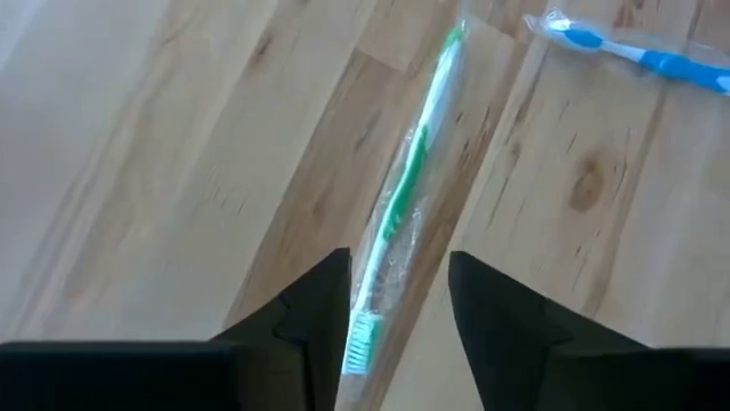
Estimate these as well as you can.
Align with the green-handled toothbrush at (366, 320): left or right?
Left.
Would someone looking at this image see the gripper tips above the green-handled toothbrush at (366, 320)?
Yes.
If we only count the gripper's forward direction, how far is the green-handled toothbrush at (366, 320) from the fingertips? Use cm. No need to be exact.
Approx. 6 cm.
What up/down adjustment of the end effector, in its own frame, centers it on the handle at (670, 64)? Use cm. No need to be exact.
Shift 6 cm up.
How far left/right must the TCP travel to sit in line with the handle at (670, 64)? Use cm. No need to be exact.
Close to 17 cm right.
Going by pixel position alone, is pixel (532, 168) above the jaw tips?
Yes.
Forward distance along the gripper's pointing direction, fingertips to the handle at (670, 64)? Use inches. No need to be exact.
6 in more.
